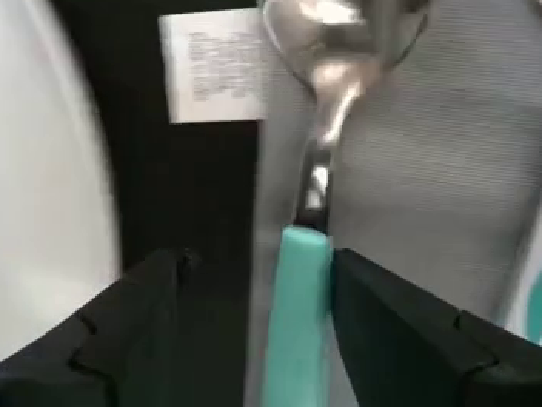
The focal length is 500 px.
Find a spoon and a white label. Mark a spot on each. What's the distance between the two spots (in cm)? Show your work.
Spoon: at (297, 316), depth ≈ 10.7 cm
White label: at (213, 67), depth ≈ 11.2 cm
Offset across the image ≈ 5.7 cm
Depth offset = 11.2 - 10.7 = 0.5 cm
Total distance = sqrt(offset across the image^2 + depth offset^2) = sqrt(5.7^2 + 0.5^2) = 5.7 cm
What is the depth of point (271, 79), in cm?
10.9
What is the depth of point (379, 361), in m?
0.08
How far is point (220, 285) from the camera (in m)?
0.13
